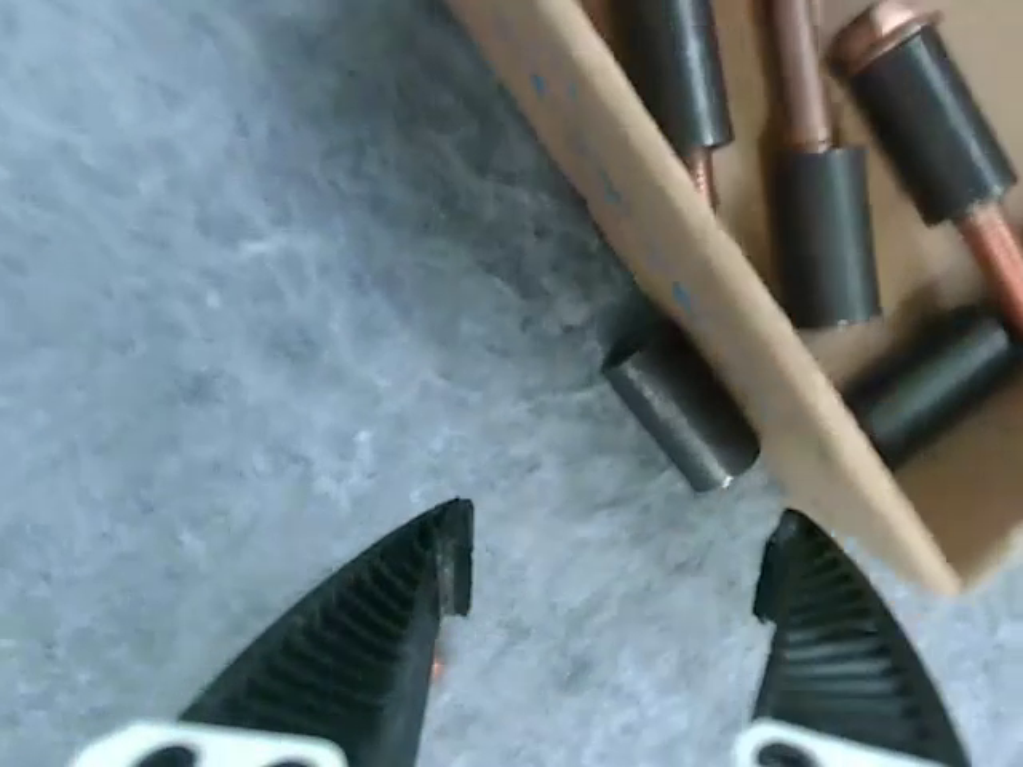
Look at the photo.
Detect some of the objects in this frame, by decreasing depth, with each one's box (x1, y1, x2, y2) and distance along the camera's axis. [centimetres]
1. copper rod: [770, 0, 834, 152], 15.0 cm
2. black cylinder: [846, 308, 1023, 468], 14.8 cm
3. black cylinder: [774, 147, 881, 329], 14.6 cm
4. black cylinder: [604, 326, 759, 492], 14.5 cm
5. black cylinder: [620, 0, 734, 157], 13.9 cm
6. black cylinder: [850, 26, 1017, 225], 13.7 cm
7. cardboard box: [448, 0, 1023, 594], 13.1 cm

